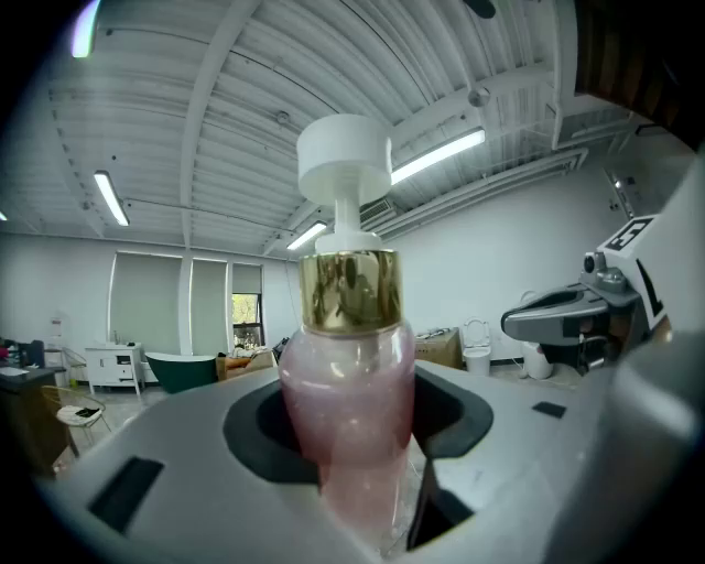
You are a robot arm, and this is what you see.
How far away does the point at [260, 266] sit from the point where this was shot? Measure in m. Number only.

3.85

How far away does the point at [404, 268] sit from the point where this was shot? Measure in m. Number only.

2.98

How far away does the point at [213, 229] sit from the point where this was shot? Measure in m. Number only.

2.48

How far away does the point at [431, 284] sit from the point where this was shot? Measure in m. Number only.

2.64

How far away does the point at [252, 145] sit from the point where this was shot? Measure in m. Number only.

1.28

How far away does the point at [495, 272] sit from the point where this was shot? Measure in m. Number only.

1.99

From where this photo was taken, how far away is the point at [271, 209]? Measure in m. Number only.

2.41

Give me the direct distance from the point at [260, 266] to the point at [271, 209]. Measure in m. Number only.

1.94

